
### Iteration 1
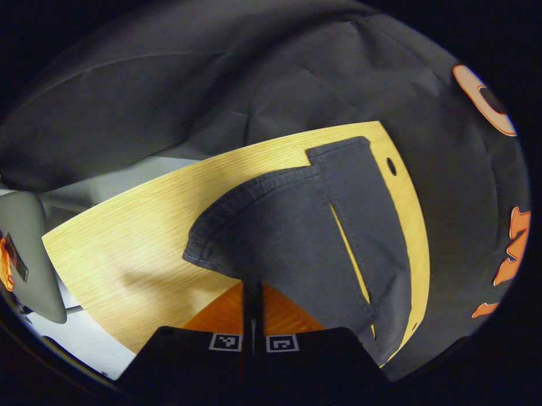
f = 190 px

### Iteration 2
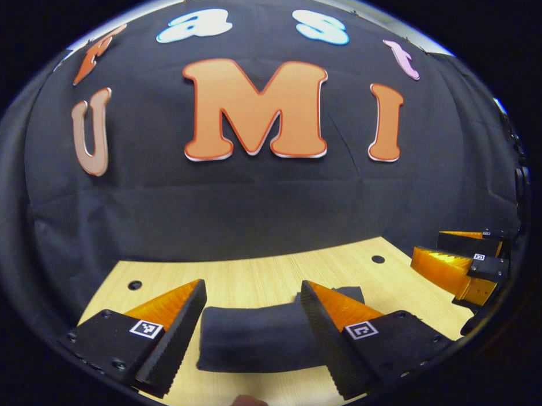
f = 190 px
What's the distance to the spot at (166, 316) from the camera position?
72 mm or so.
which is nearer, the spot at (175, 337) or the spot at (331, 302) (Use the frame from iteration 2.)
The closer one is the spot at (175, 337).
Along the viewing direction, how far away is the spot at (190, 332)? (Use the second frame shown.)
78 mm from the camera.
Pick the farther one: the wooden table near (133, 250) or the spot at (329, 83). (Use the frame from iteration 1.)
The spot at (329, 83) is further.
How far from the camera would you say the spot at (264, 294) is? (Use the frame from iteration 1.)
The camera is 115 mm from the spot at (264, 294).
